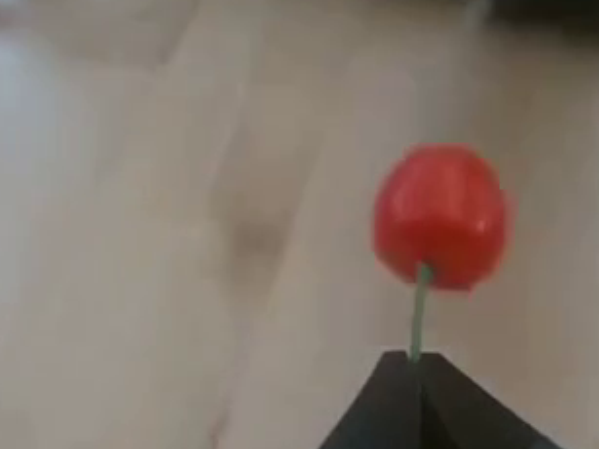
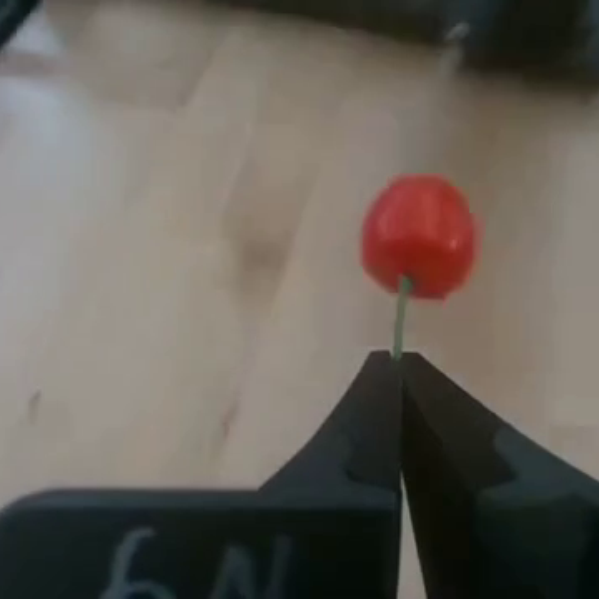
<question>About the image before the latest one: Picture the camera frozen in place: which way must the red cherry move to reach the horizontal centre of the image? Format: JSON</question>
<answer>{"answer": "left"}</answer>
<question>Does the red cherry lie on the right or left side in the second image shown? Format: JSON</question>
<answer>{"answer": "right"}</answer>
